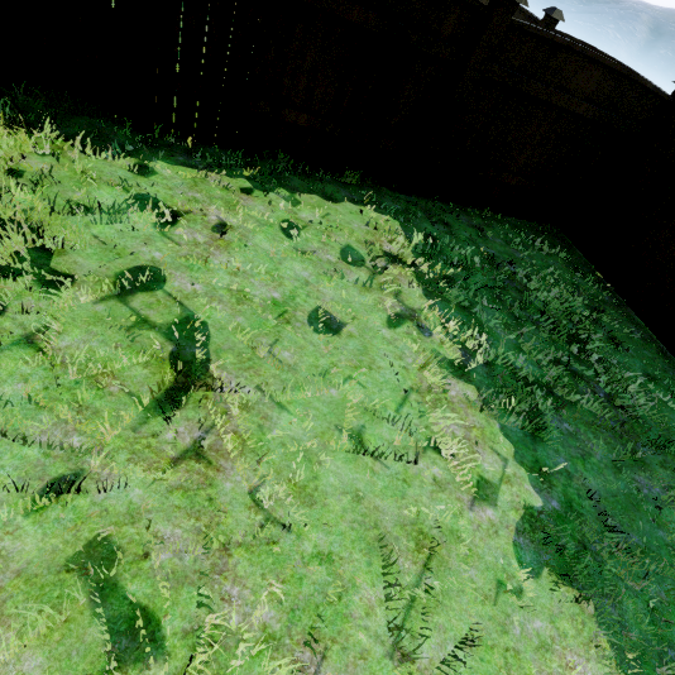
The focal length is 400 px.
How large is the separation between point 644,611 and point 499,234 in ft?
14.2

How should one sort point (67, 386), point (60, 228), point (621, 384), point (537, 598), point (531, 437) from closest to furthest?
point (67, 386) → point (537, 598) → point (60, 228) → point (531, 437) → point (621, 384)

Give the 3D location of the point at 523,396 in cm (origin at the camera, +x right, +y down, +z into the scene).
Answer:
(156, 49, 345)

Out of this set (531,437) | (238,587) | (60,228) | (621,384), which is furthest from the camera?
(621,384)

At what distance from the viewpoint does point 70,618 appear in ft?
5.28

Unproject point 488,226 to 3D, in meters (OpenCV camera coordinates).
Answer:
(2.09, -1.54, 5.64)

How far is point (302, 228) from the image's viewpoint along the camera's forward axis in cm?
397

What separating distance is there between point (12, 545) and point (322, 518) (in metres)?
1.41

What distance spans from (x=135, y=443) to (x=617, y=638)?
297 centimetres

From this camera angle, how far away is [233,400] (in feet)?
8.18

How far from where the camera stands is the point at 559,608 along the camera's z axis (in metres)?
2.42

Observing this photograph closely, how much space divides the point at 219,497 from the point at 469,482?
1.64 m

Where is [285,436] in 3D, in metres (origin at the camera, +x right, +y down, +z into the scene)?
(-0.32, 0.60, 2.47)

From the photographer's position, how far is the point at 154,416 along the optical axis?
2249 mm

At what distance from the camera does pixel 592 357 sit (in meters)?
4.34

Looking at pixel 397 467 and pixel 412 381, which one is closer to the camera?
pixel 397 467

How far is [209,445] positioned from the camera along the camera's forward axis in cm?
226

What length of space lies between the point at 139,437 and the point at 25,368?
0.73 m

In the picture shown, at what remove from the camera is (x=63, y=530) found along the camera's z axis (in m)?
1.78

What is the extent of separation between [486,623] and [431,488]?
2.37 feet

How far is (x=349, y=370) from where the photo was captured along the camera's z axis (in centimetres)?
300

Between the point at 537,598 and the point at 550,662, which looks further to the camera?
the point at 537,598

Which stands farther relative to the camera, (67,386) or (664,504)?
(664,504)
